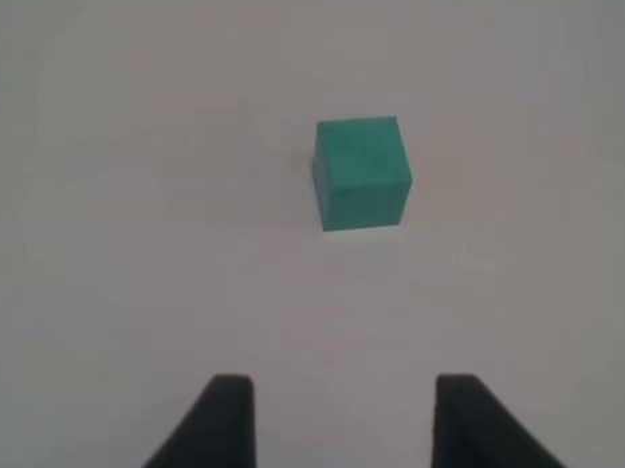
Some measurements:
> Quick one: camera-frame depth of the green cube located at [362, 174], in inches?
14.6 inches
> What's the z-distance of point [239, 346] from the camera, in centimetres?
37.1 centimetres
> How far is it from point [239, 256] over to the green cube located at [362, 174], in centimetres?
7.5 centimetres
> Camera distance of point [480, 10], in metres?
0.505 metres
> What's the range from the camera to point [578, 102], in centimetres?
46.8 centimetres
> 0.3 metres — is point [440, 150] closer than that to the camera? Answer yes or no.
No
